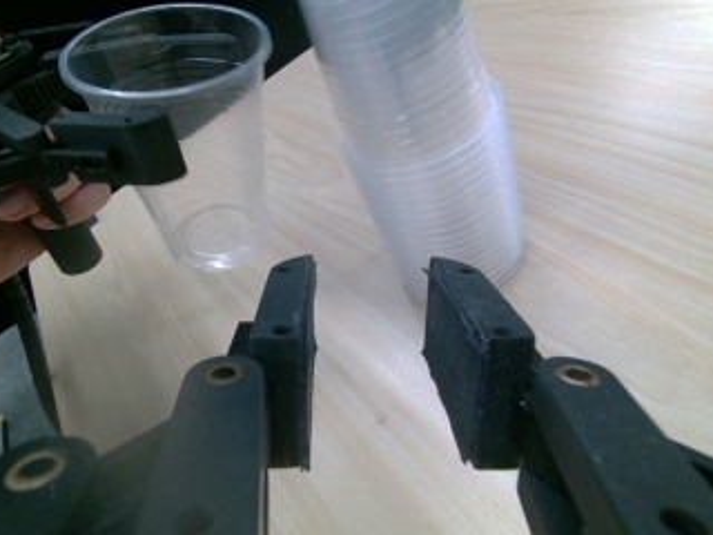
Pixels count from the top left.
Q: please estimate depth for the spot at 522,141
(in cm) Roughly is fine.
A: 32
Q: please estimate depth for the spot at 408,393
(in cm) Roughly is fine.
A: 23
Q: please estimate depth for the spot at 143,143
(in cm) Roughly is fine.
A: 14
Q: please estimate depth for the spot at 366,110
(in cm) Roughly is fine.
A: 18
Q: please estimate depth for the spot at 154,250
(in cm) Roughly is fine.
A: 39
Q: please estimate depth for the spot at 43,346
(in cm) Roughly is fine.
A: 33
